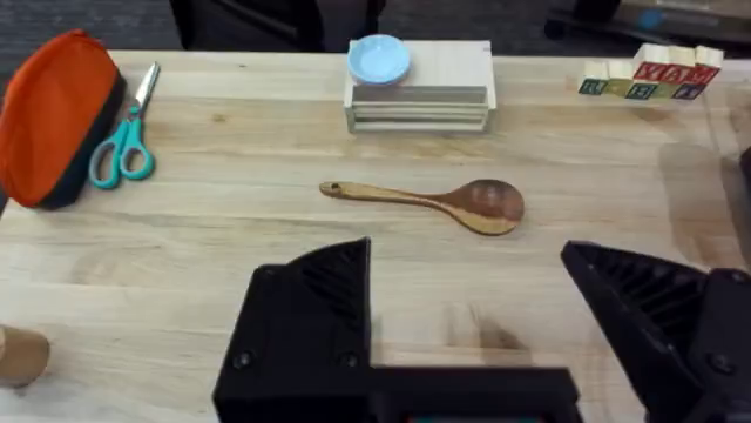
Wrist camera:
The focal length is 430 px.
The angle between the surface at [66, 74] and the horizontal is 58°.
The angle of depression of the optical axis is 64°.
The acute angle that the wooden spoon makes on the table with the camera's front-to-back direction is 84°.
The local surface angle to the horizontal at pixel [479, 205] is 5°.
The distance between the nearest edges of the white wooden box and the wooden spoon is 7.3 centimetres.
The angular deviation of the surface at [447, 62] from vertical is 90°.
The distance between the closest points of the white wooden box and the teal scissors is 25.1 centimetres.
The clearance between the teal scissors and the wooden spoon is 21.9 centimetres.
